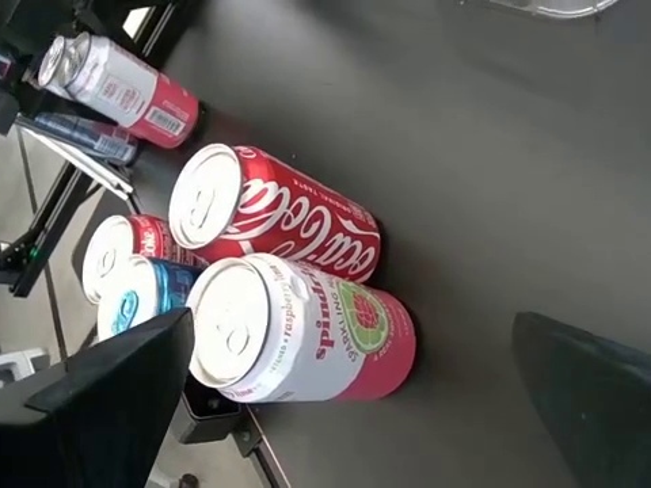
Q1. Do you have the pink-and-white can in sight?
A1. yes

Q2. Give a pixel on a red cola can, and its distance along the optical axis in millimetres.
A2. [282, 222], 213 mm

Q3. What's the depth to the surface at [223, 373]?
A3. about 178 mm

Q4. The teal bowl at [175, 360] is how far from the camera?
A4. This photo doesn't show any teal bowl.

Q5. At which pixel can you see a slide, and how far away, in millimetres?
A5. I can't tell, because I don't see any slide.

